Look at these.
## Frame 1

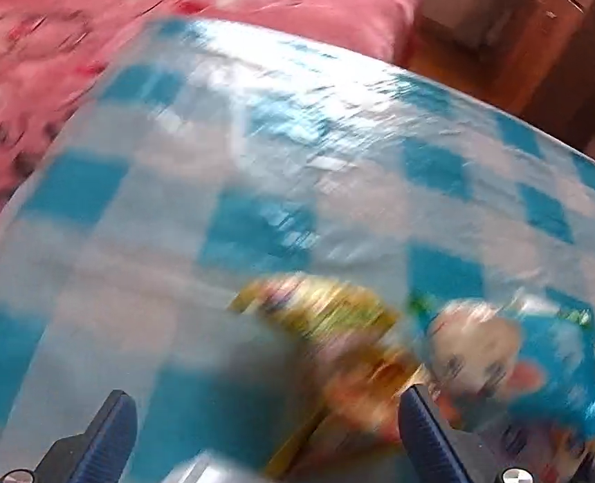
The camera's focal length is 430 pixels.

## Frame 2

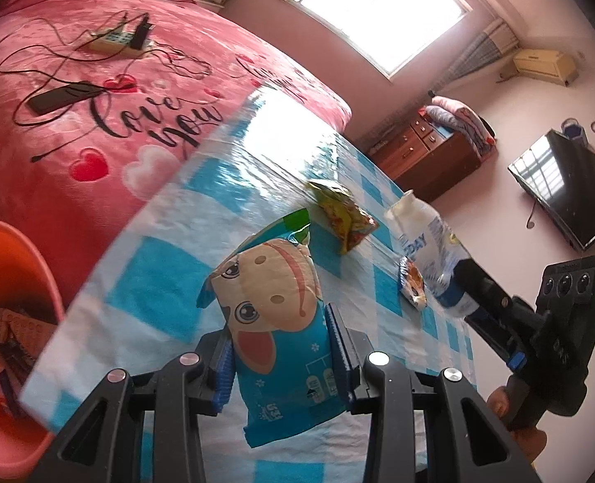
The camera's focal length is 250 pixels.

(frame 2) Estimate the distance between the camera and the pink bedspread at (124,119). 28.6 cm
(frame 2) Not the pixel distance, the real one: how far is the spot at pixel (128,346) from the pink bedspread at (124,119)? 35.4 cm
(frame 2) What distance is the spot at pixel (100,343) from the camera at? 9.2 cm
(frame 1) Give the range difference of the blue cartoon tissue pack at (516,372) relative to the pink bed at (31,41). -31.3 cm
